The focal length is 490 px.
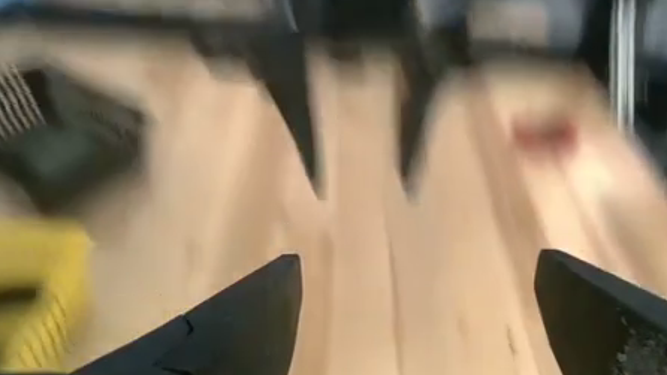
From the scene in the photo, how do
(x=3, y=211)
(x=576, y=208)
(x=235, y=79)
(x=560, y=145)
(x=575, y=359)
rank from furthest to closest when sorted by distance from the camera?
(x=235, y=79)
(x=560, y=145)
(x=576, y=208)
(x=3, y=211)
(x=575, y=359)

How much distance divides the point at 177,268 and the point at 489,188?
27.3 cm

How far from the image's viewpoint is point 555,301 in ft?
0.30

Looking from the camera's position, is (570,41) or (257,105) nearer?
(257,105)

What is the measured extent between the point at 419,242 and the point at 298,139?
156mm

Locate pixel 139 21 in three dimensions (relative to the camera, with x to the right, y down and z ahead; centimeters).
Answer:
(-24.6, -21.3, 64.3)

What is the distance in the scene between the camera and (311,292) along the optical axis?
344 millimetres

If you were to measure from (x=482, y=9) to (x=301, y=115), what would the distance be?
0.45 m

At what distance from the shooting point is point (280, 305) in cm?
9.0

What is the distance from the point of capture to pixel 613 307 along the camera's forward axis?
0.241 feet

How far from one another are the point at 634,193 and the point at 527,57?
0.868ft

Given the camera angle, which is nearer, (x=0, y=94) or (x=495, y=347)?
(x=495, y=347)

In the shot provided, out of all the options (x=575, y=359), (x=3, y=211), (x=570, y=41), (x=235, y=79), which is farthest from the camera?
(x=570, y=41)

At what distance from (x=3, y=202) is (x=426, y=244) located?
0.33 meters

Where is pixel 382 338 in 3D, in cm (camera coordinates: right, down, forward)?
(3.2, 9.9, 31.7)

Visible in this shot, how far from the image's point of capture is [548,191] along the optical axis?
17.27 inches

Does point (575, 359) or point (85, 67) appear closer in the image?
point (575, 359)

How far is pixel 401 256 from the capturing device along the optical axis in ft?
1.22

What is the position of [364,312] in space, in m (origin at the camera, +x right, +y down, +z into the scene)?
(0.022, 0.086, 0.332)

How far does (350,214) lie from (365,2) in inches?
7.33

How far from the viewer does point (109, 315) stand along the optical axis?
325 mm

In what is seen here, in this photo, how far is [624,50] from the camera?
1.760 feet

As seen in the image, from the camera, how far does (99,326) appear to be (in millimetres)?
318
